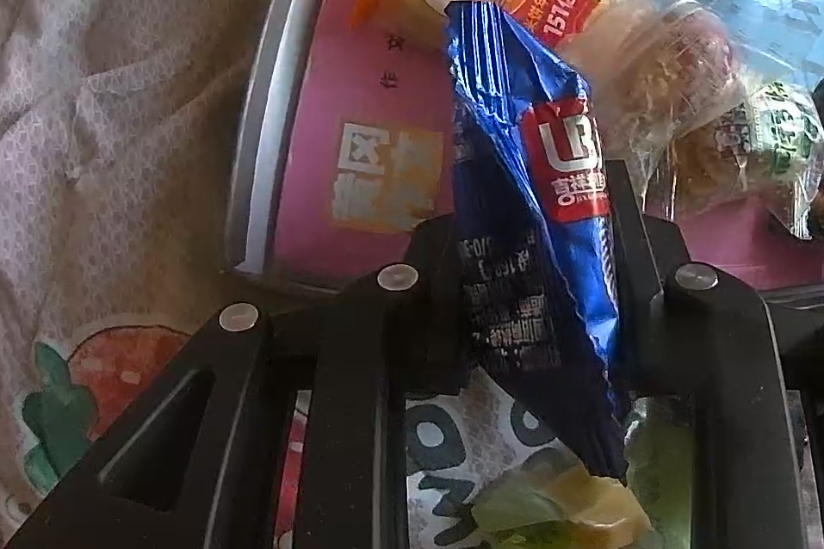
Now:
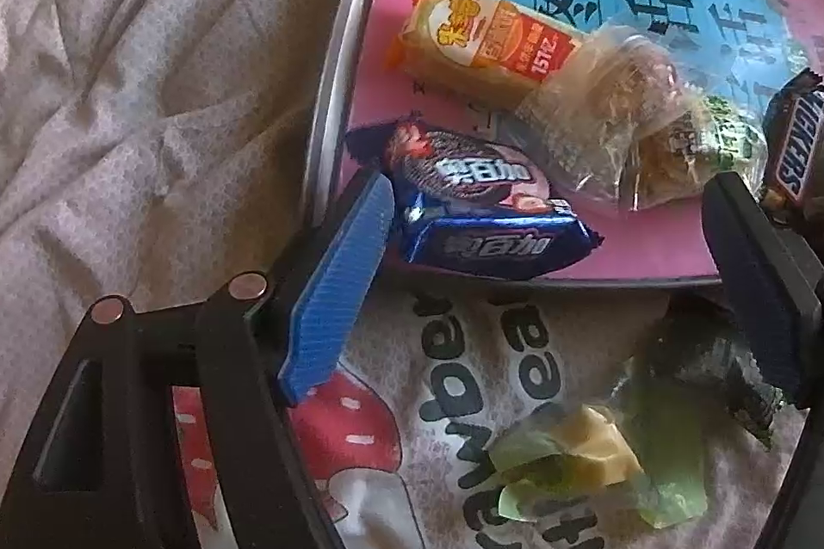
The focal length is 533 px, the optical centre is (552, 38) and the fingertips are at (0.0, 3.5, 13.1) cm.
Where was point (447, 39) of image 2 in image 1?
out of view
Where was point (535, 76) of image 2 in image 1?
[547, 38]
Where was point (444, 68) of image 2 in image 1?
[429, 22]
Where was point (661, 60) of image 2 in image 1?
[716, 36]
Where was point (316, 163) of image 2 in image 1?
[254, 142]
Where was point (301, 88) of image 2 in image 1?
[245, 39]
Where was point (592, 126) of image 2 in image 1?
[620, 121]
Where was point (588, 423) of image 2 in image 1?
[593, 483]
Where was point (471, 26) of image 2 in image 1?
out of view
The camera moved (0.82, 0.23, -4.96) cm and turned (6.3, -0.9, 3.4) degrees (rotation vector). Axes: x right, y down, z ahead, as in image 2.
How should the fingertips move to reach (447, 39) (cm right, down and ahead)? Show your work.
Match in image 1: out of view, so can't triangulate
Depth ≈ 20.1 cm
Right of the camera = (x - centre x) × depth / focal length = (447 - 552) × 20.1 / 533 = -4.0 cm
Down from the camera = (y - centre y) × depth / focal length = (39 - 38) × 20.1 / 533 = 0.0 cm
Offset = (right, down, depth) - fingertips = (-4.0, 0.0, 20.1) - (0.0, 3.5, 13.1) = (-4.0, -3.5, 7.0) cm
Would closing now pinch that exact spot? no
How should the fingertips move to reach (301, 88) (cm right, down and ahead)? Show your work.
Match in image 1: (245, 39)
Lens distortion: too large to triangulate
Depth ≈ 19.2 cm
Right of the camera ≈ -9.8 cm
Down from the camera ≈ 1.9 cm
Offset = (right, down, depth) - fingertips = (-9.8, 1.9, 19.2) - (0.0, 3.5, 13.1) = (-9.8, -1.6, 6.1) cm
Would closing now pinch that exact spot? no
